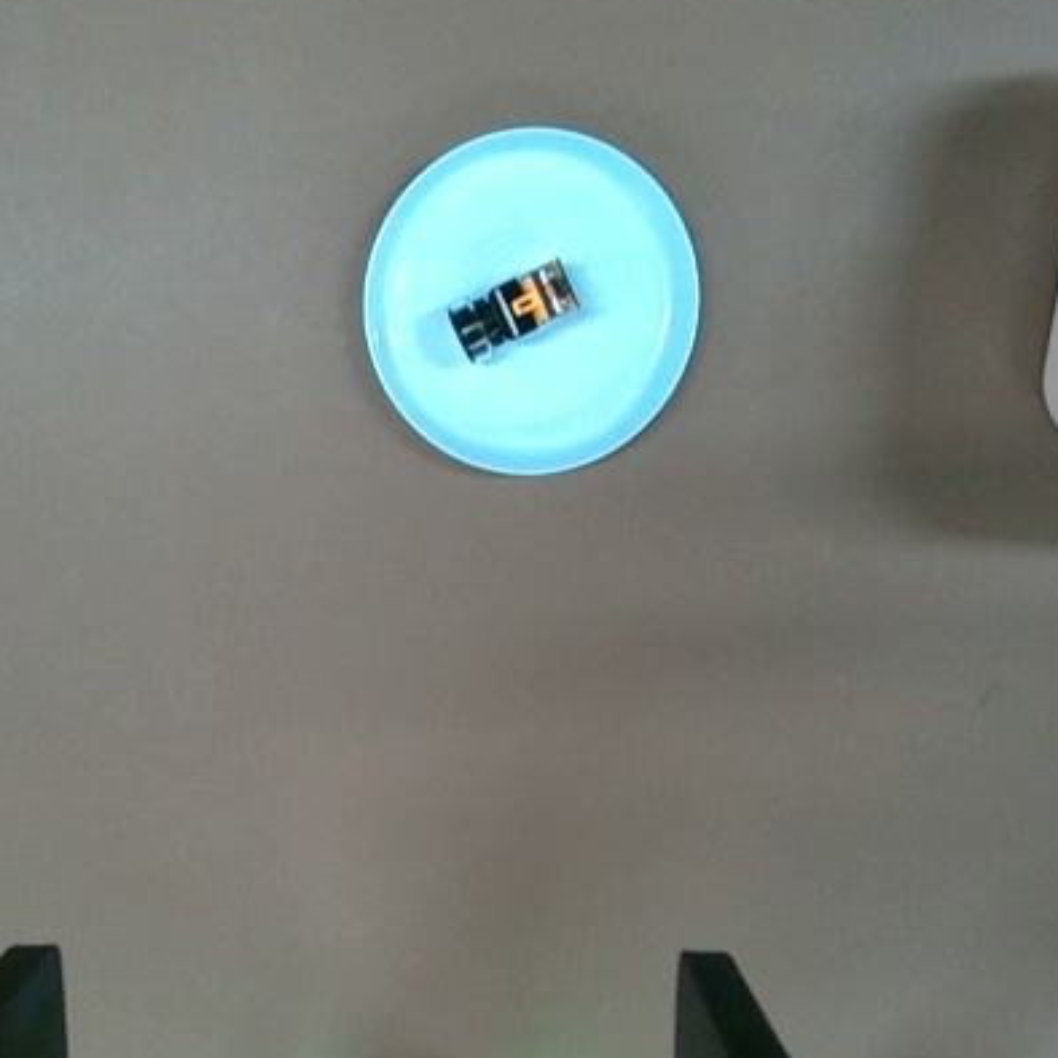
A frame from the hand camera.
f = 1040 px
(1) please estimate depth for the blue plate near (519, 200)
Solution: 57.2 cm
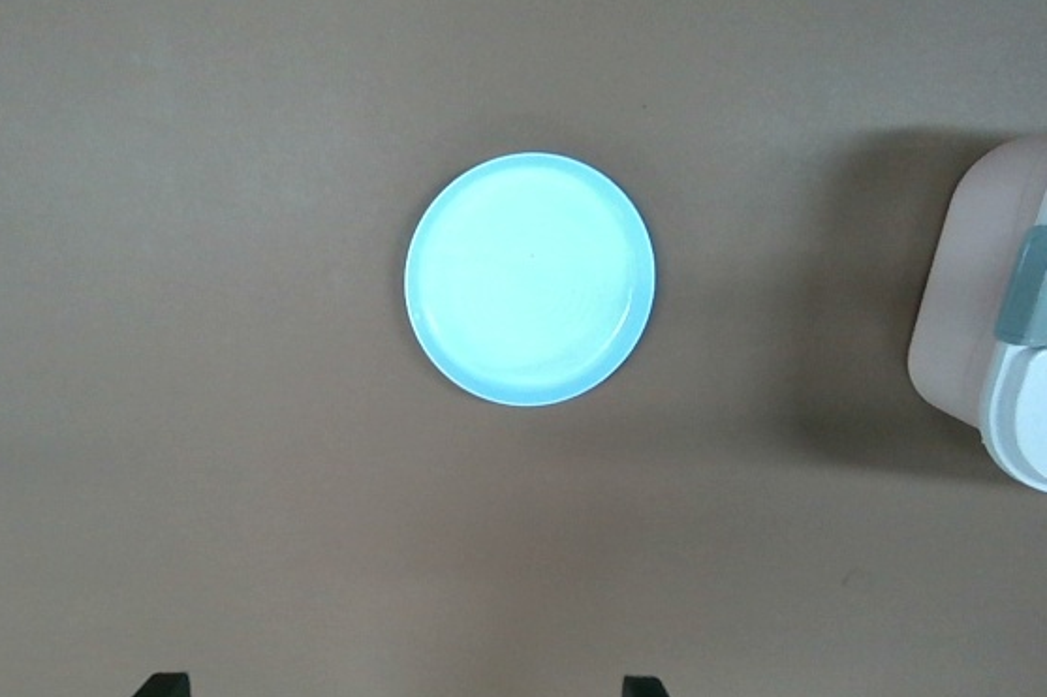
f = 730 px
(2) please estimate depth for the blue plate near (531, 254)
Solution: 54.8 cm
